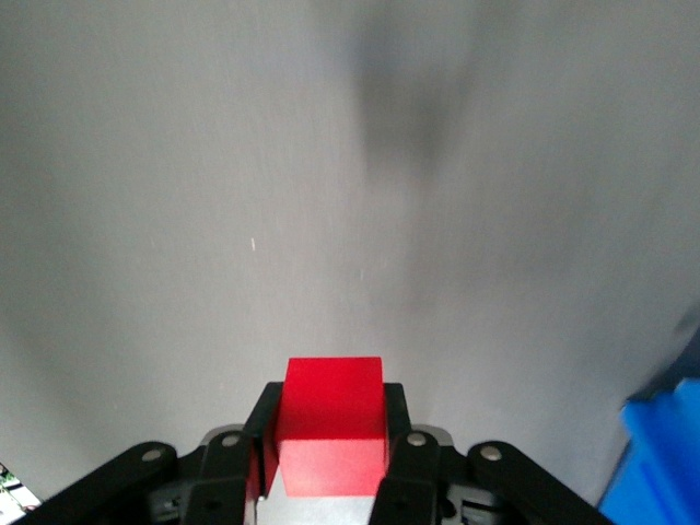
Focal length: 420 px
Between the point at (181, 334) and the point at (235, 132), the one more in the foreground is the point at (235, 132).
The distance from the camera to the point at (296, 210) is 237 mm.
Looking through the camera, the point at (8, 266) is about 271 mm away.
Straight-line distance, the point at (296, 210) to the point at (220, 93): 70 mm.
